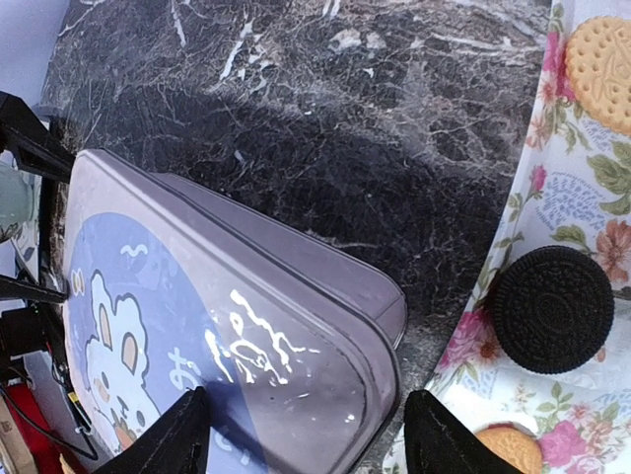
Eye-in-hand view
viewer distance to the surface at (129, 318)	121 mm.
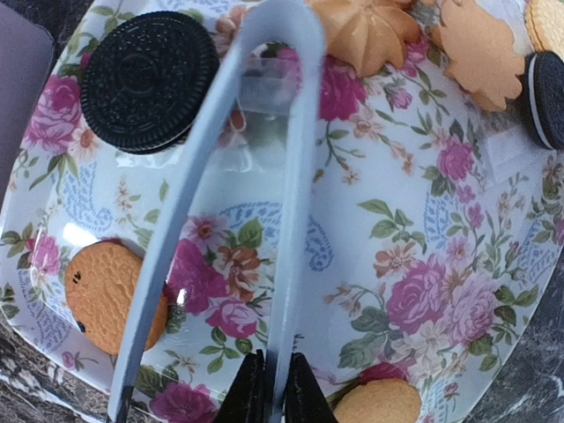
viewer distance to the surface at (449, 248)	102 mm.
